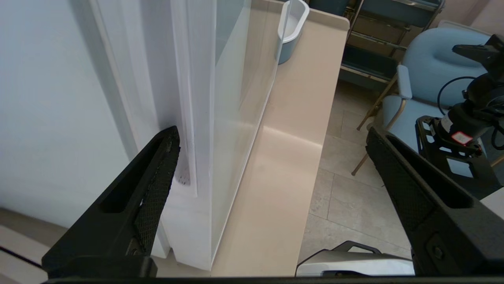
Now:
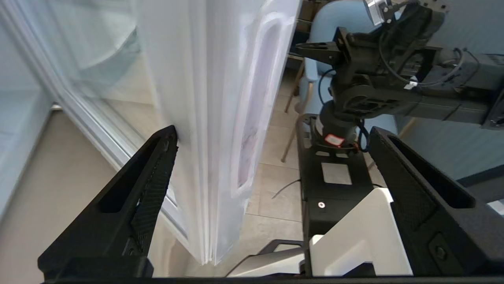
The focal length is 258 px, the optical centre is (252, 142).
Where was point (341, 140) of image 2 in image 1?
[468, 139]
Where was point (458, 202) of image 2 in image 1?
on the gripper
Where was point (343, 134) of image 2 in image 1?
[472, 134]
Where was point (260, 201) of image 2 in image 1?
[329, 207]
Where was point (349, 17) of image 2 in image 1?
[452, 41]
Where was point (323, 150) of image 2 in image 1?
[446, 146]
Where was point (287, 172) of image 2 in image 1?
[356, 185]
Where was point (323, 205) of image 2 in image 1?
hidden
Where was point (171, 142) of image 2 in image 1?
on the gripper
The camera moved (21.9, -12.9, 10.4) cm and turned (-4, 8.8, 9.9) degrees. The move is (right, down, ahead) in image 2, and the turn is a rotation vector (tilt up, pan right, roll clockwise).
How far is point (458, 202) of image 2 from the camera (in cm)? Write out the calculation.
Same point in image 1: it moves with the camera, so can't triangulate
Estimated depth ≈ 7.7 cm
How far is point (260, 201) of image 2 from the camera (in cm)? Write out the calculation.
Same point in image 1: (329, 207)
Lens distortion: small
With the camera's turn undone = (329, 207) rotated by (4, -8.8, -9.9) degrees = (295, 176)
Disparity in x = 295 - 260 = 35 px
Pixels from centre = 295 - 252 = 43 px
Depth = (focal length × move right - pixels from centre × move ahead) / disparity = (258 × 21.9 - 43 × 10.4) / 35 = (5650.2 - 447.2) / 35 = 5203 / 35 = 148.7 cm
